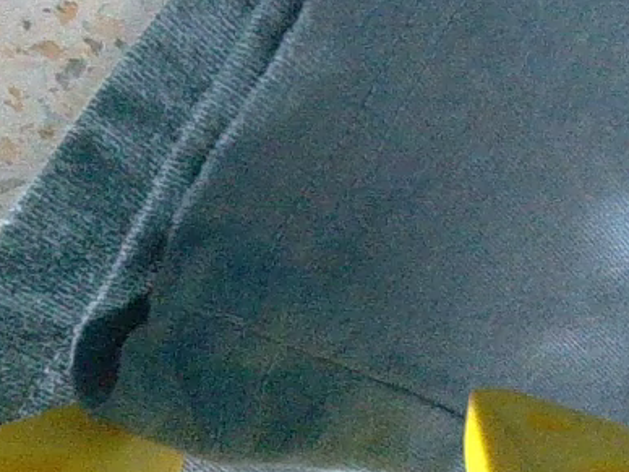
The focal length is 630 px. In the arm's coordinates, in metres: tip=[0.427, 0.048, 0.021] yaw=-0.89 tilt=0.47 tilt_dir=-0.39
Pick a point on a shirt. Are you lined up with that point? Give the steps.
Shirt: at (492, 122)
Where the gripper would land: (301, 392)
Gap right in the picture ≈ 0.033 m
Gap up in the picture ≈ 0.041 m
Picture right, in the arm's axes = (cos(yaw), sin(yaw)) = (cos(-0.89), sin(-0.89)) = (0.629, -0.777)
Picture up, in the arm's axes = (-sin(yaw), cos(yaw)) = (0.777, 0.629)
Move = gap right × picture right + gap up × picture up = 0.033 × (0.629, -0.777) + 0.041 × (0.777, 0.629) = (0.053, 0.000) m
New position = tip + move = (0.427, 0.048) + (0.053, 0.000) = (0.480, 0.048) m
Distance to move = √(0.053² + 0.000²) = 0.053 m
Lined up (within 0.02 m)? 0.053 ≥ 0.02, so no
